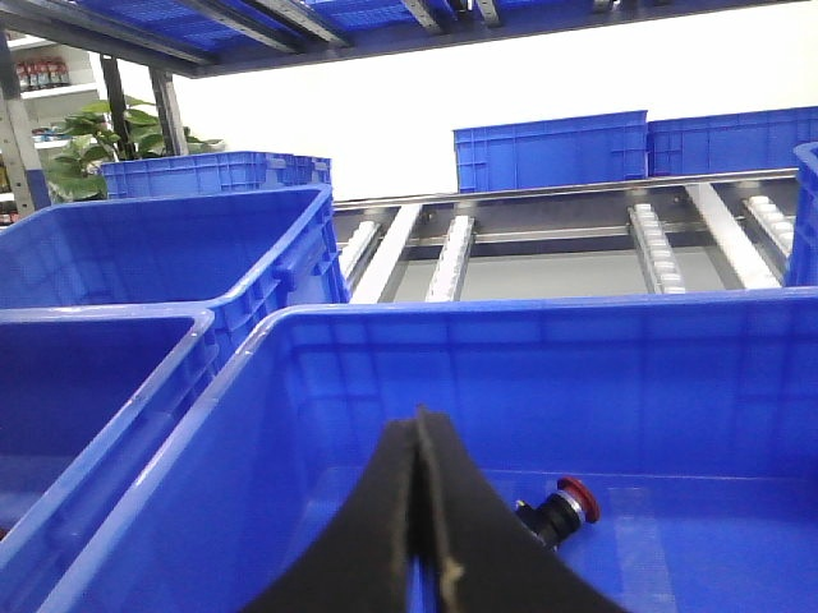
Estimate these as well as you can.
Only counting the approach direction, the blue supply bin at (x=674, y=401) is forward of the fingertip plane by 31.5 cm.
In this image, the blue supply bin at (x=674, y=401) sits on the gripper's right.
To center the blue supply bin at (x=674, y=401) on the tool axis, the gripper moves 19.4 cm to the right and 17.0 cm down.
